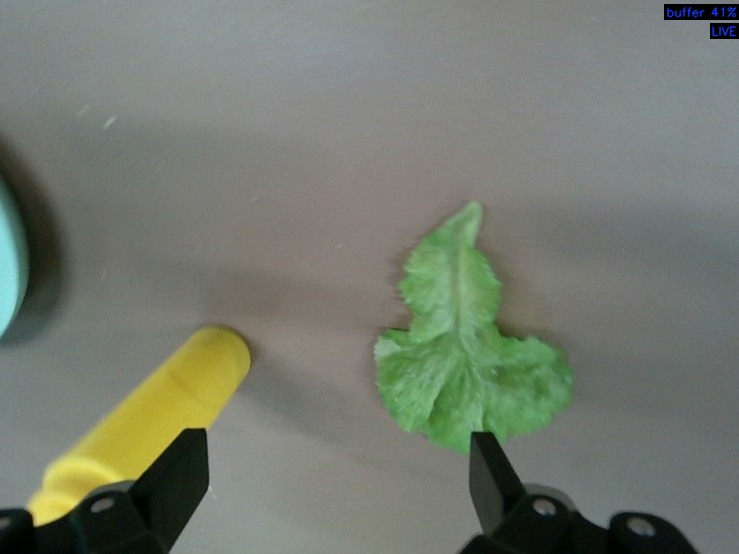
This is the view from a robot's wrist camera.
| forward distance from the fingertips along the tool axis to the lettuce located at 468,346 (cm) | 11.2 |
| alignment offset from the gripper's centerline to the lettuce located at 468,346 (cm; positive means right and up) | [7.1, 0.5] |
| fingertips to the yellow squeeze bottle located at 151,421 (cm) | 11.5 |
